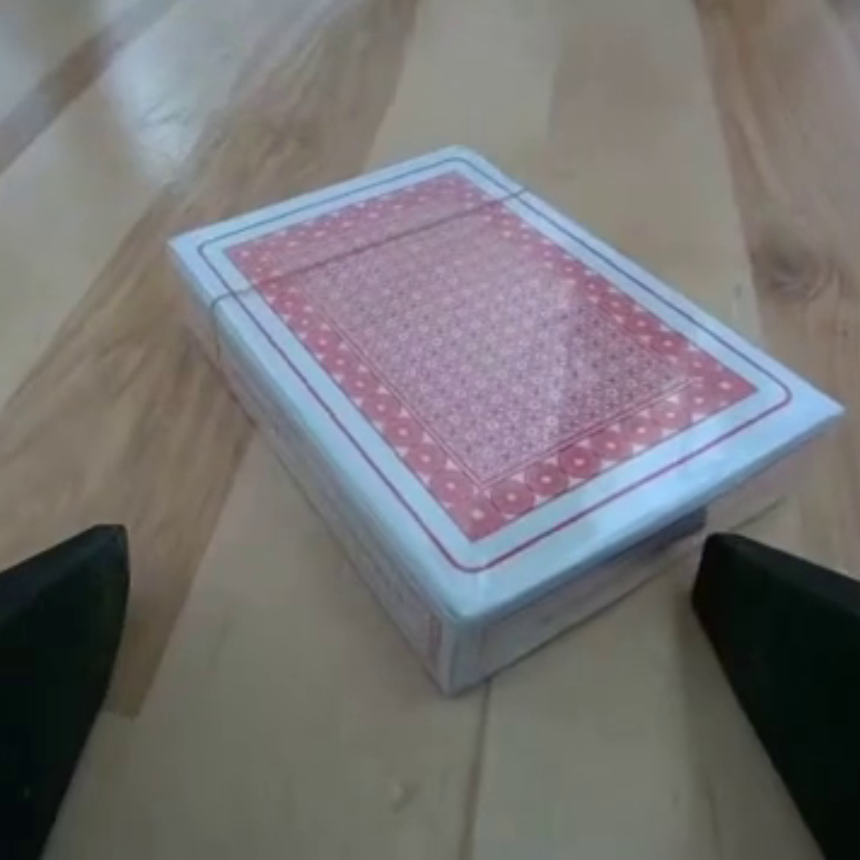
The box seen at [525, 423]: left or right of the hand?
Right.

